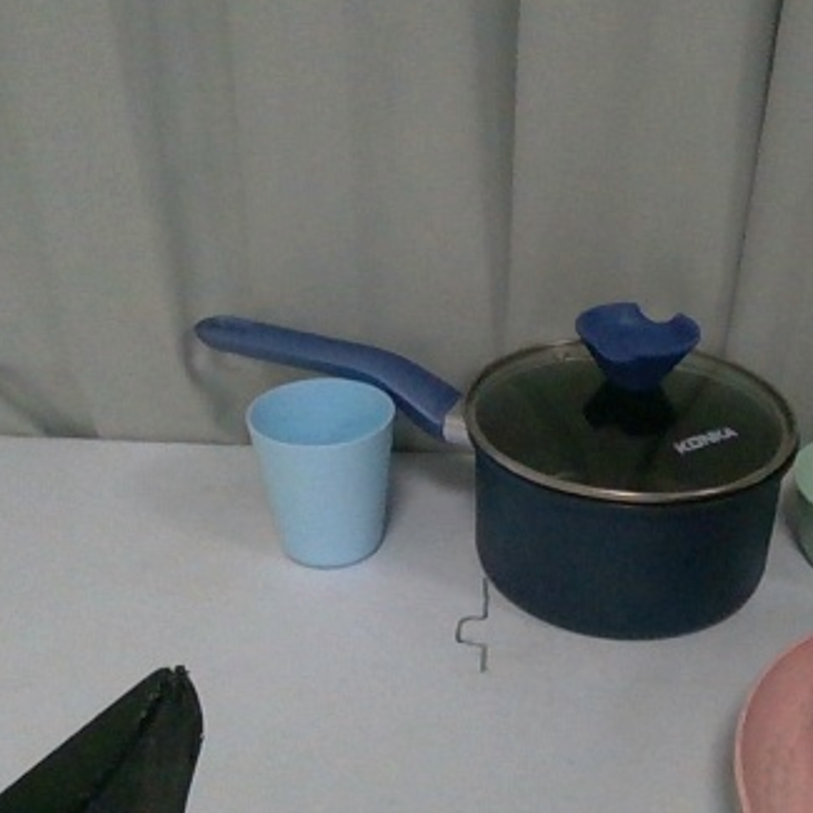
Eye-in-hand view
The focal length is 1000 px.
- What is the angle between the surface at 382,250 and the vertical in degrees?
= 5
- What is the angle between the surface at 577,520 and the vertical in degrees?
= 7
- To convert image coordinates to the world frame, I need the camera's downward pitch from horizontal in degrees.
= 27
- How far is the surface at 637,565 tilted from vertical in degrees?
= 6
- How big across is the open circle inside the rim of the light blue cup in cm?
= 7
